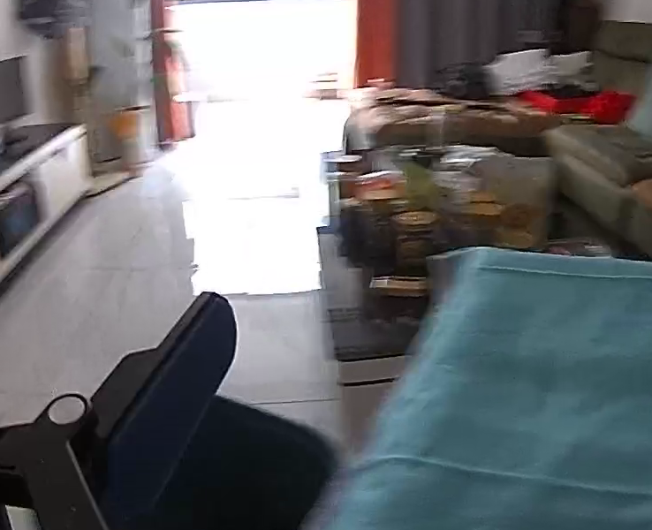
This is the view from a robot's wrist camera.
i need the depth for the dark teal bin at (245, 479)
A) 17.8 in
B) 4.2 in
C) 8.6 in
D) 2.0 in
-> A
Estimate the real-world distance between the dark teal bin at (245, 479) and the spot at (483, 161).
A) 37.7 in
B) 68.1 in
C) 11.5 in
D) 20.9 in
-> A
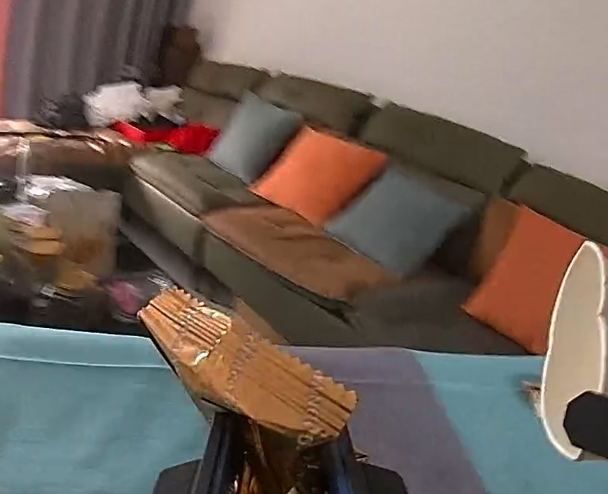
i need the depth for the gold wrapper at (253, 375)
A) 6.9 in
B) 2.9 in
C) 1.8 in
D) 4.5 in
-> D
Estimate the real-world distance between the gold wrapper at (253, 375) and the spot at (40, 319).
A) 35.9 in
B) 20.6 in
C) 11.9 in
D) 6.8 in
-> A
